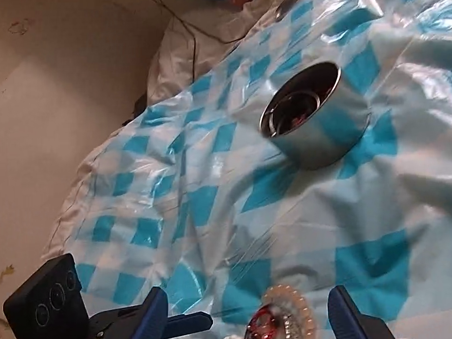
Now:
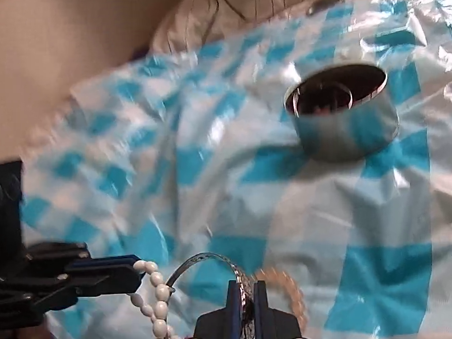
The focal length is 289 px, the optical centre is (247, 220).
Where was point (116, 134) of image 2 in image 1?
[138, 189]
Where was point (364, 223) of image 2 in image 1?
[346, 222]
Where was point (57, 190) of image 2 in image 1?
[99, 253]
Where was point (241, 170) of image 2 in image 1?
[243, 197]
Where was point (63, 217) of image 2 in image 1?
[109, 275]
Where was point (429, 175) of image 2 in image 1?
[396, 159]
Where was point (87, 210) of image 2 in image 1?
[128, 264]
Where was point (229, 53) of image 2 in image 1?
[218, 82]
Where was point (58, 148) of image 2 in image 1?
[90, 215]
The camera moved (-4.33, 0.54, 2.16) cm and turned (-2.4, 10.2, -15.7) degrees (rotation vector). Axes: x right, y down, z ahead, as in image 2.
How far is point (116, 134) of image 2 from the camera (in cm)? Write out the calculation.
Same point in image 1: (138, 189)
Lens distortion: too large to triangulate
Depth ≈ 48.5 cm
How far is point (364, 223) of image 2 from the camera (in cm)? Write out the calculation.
Same point in image 1: (346, 222)
Lens distortion: too large to triangulate
Depth ≈ 17.0 cm
